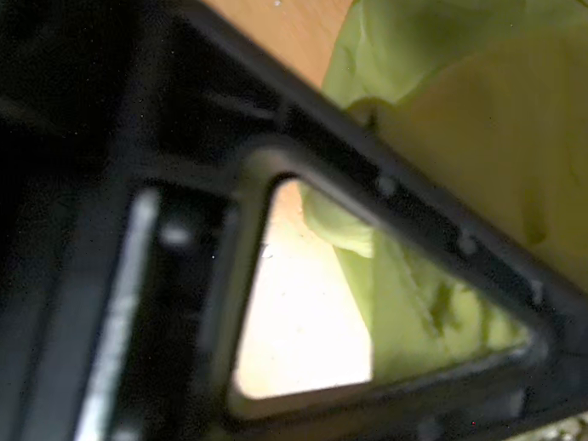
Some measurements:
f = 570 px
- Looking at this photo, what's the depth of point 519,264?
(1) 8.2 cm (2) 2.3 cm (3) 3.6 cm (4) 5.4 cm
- (1)
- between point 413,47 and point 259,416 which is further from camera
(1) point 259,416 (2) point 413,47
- (2)
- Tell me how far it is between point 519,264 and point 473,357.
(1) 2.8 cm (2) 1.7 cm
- (2)
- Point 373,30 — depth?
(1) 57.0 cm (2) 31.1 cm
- (2)
